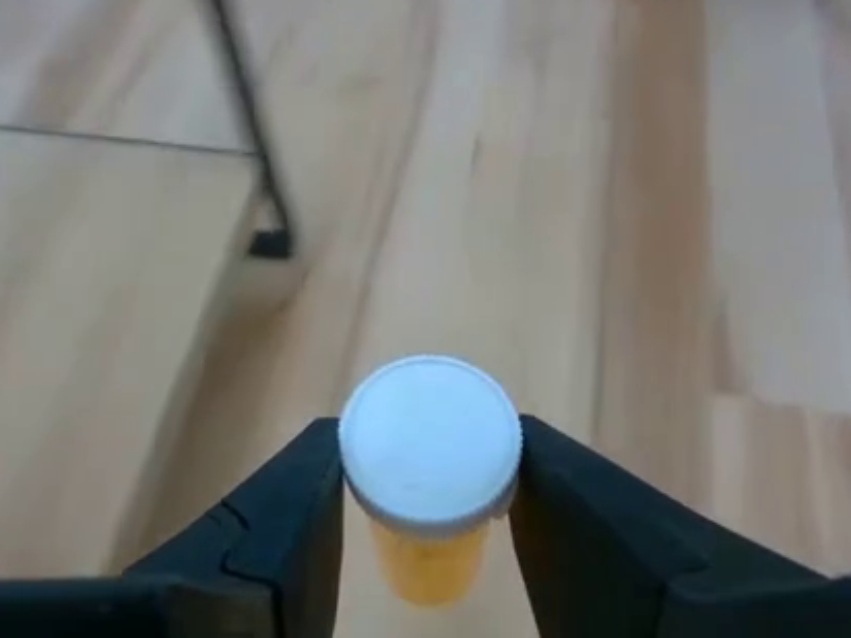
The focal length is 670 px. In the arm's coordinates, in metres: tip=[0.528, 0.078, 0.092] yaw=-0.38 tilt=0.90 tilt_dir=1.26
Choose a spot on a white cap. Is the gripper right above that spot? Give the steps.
White cap: at (428, 418)
Spot straight below the gripper: (421, 449)
Error right in the picture ≈ 0.001 m
Error up in the picture ≈ -0.003 m
Picture right, in the arm's axes = (cos(yaw), sin(yaw)) = (cos(-0.38), sin(-0.38)) = (0.929, -0.371)
Picture up, in the arm's axes = (-sin(yaw), cos(yaw)) = (0.371, 0.929)
Move = error right * picture right + error up * picture up = 0.001 * (0.929, -0.371) + (-0.003) * (0.371, 0.929) = (0.000, -0.003) m
Target = tip + move = (0.528, 0.078) + (0.000, -0.003) = (0.528, 0.075) m
Distance to move = sqrt(0.000^2 + (-0.003)^2) = 0.003 m
Lined up (within 0.02 m)? 0.003 < 0.02, so yes
